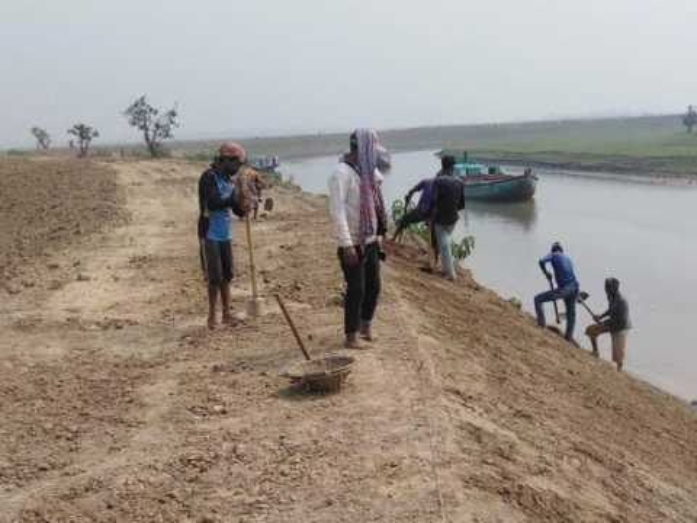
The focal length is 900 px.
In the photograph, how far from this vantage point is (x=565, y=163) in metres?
62.9

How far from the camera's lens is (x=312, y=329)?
299 inches

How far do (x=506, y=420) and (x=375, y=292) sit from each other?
4.91 ft

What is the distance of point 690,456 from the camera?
7.24m

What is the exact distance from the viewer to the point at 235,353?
707cm

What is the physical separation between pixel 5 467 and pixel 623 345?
8227 millimetres

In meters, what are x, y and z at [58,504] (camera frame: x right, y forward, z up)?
(-1.51, 4.75, -1.27)

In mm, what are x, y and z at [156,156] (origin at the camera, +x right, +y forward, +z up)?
(-9839, 46519, 5387)

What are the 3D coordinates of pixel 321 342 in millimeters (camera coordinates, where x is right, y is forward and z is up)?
(-211, 7121, -634)

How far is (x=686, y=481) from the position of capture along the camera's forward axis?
21.0 feet

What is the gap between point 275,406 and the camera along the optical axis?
226 inches

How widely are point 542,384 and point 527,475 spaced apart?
2.55 meters

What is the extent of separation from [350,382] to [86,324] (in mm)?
3677

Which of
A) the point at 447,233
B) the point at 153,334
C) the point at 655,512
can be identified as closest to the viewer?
the point at 655,512

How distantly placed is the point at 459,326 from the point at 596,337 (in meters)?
3.93

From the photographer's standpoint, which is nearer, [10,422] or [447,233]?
[10,422]

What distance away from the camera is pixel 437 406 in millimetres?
5492

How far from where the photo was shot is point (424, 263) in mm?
12493

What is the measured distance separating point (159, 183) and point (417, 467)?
22816 mm

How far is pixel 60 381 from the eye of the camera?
6890 mm

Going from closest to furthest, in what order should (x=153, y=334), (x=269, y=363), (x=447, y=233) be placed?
(x=269, y=363) < (x=153, y=334) < (x=447, y=233)

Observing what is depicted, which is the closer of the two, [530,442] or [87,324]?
[530,442]

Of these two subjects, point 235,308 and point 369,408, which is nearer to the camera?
point 369,408
